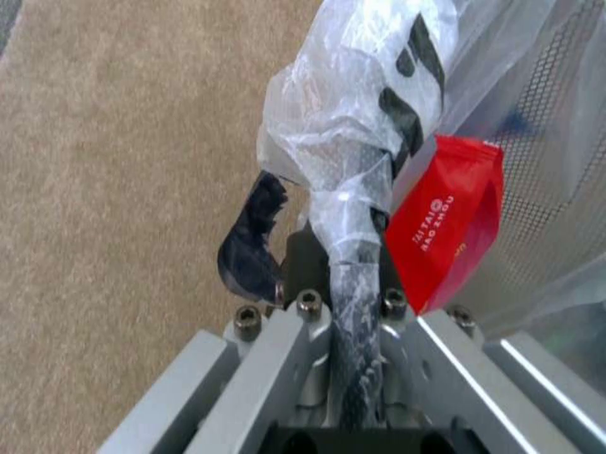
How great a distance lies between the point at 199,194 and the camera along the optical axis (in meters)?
0.409

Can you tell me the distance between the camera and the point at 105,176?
394mm

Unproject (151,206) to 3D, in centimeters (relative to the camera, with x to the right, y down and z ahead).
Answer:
(-19.3, -2.2, 39.4)

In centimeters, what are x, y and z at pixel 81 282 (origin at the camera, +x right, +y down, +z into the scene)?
(-25.8, 4.6, 35.6)

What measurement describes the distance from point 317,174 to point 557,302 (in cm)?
19.3

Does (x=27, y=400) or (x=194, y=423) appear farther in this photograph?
(x=27, y=400)

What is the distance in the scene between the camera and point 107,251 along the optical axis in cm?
37.0

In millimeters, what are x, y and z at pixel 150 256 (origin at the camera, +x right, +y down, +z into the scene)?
(-187, 25, 377)

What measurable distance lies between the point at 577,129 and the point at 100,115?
1.637 feet

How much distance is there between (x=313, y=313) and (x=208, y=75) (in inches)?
17.24

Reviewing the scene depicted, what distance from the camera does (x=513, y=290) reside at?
0.219 metres

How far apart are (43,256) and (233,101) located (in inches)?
11.02

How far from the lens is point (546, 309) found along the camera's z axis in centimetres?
20.7

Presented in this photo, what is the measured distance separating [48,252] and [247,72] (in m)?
0.318

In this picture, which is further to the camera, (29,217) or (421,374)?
(29,217)

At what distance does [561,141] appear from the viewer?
0.176 metres

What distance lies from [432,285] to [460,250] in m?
0.021

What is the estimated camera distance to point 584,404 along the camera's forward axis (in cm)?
6.6

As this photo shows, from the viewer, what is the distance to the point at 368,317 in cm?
10.0

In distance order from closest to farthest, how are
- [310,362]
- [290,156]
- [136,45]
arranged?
[310,362], [290,156], [136,45]

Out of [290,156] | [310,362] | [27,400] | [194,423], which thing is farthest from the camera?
[27,400]

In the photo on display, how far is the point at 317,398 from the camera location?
9.6 centimetres

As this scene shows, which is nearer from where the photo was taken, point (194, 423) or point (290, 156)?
point (194, 423)
